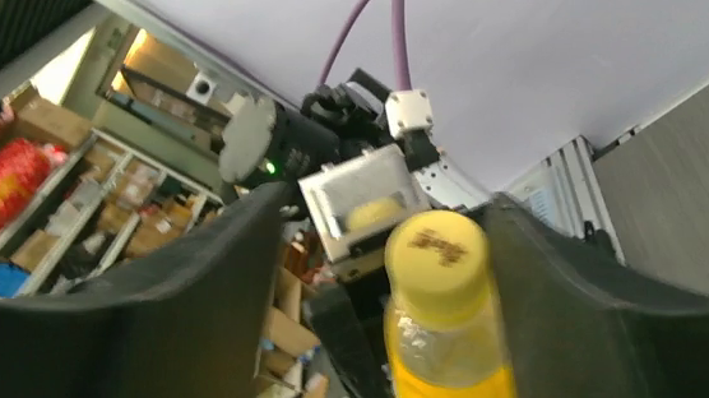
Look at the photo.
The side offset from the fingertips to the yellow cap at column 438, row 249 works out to 0.6 in right.
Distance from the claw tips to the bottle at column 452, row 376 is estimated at 2.6 in.
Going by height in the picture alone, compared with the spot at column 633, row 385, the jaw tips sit higher.
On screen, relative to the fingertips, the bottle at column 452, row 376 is lower.
